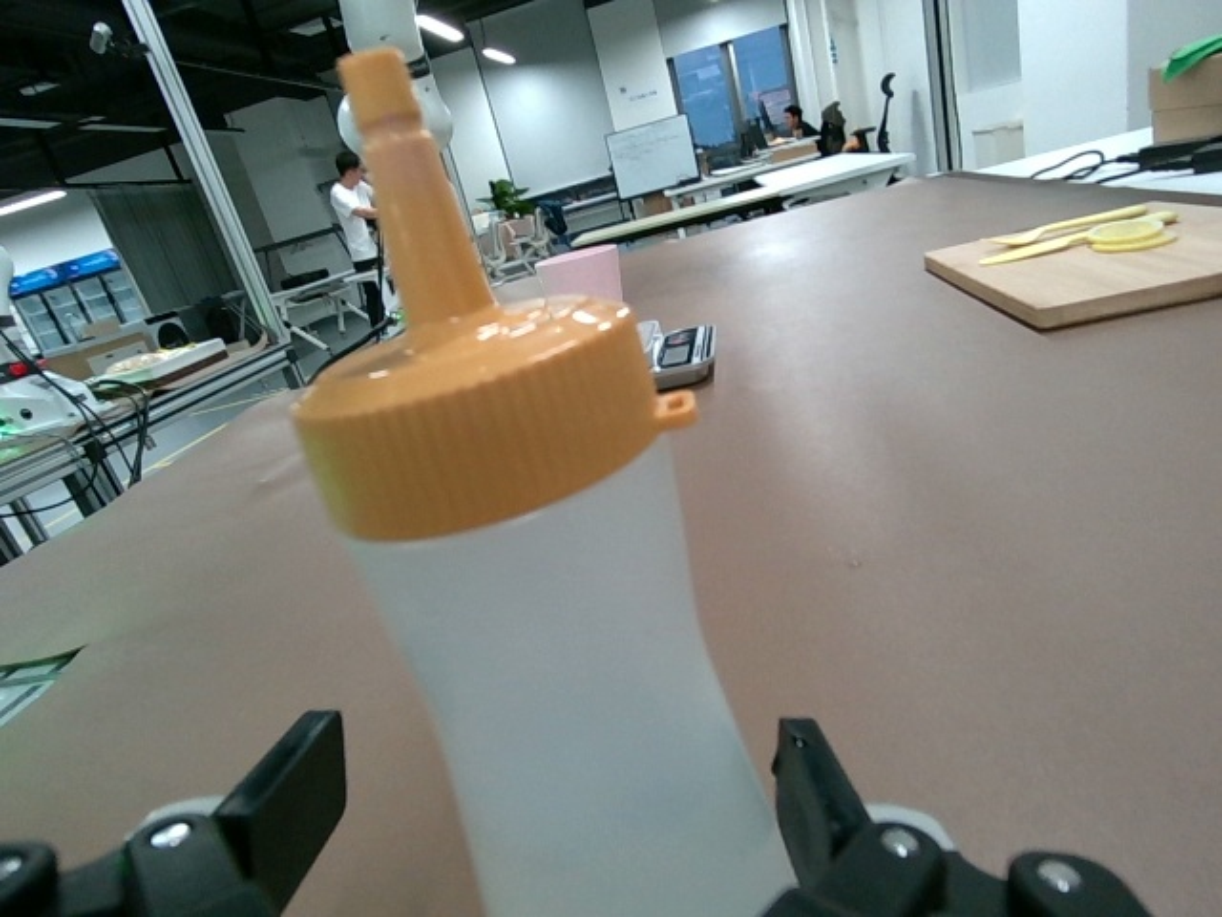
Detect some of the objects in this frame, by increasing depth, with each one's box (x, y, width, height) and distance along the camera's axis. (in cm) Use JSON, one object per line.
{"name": "wooden cutting board", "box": [924, 201, 298, 130], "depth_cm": 57.1}
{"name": "gray calculator", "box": [638, 321, 78, 71], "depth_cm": 63.7}
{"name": "pink cup", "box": [535, 245, 87, 57], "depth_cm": 64.2}
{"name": "yellow plastic utensil", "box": [980, 212, 198, 54], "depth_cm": 64.5}

